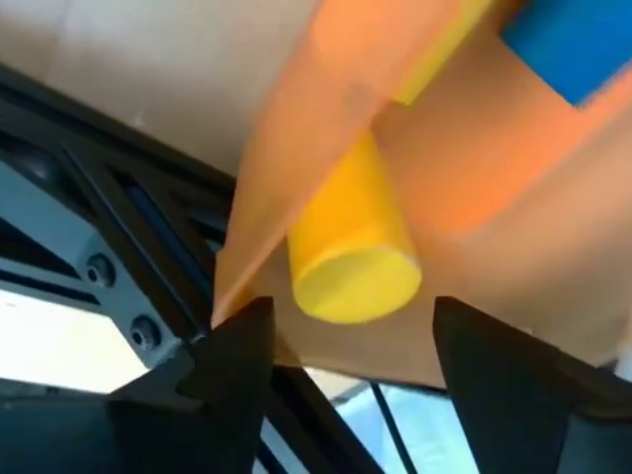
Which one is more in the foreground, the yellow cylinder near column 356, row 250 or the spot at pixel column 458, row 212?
The yellow cylinder near column 356, row 250
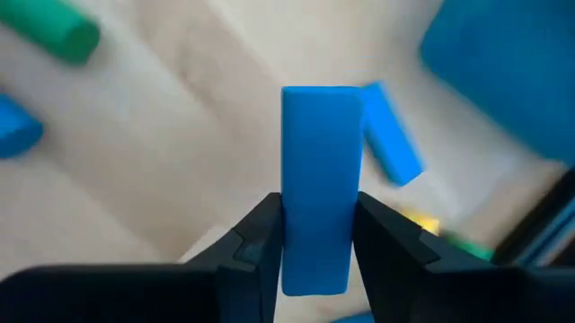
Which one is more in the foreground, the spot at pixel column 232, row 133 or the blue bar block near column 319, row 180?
The blue bar block near column 319, row 180
